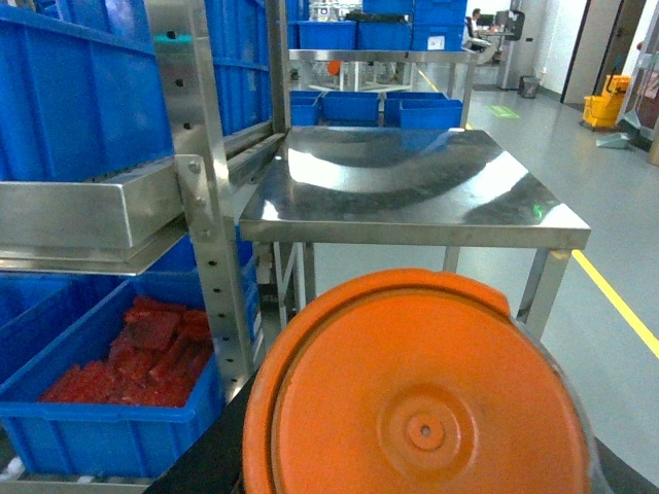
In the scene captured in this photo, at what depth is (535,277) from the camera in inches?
27.95

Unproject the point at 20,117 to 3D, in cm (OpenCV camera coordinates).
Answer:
(-31.0, -13.6, 40.1)

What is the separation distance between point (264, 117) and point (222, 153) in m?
0.69

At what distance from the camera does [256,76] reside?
3.558 feet

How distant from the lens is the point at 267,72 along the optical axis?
1.16 m

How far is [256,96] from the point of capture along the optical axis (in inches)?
43.76

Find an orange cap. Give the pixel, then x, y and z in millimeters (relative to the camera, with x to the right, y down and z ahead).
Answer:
(422, 395), at (15, 25, 74)

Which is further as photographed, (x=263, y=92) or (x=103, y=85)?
(x=263, y=92)

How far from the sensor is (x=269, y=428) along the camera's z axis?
0.223 ft

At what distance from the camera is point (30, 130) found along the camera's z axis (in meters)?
0.41

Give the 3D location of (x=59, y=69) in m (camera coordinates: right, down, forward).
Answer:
(-0.299, -0.201, 0.442)

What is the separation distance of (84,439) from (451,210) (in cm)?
72.5

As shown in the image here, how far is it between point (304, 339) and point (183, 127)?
491 mm

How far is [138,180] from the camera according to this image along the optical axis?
1.440 feet

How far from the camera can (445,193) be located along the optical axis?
75.5 cm

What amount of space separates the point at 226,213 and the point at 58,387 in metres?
0.54

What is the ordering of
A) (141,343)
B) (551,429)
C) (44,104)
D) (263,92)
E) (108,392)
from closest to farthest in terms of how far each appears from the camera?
(551,429), (44,104), (108,392), (141,343), (263,92)

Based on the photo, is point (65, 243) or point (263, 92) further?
point (263, 92)
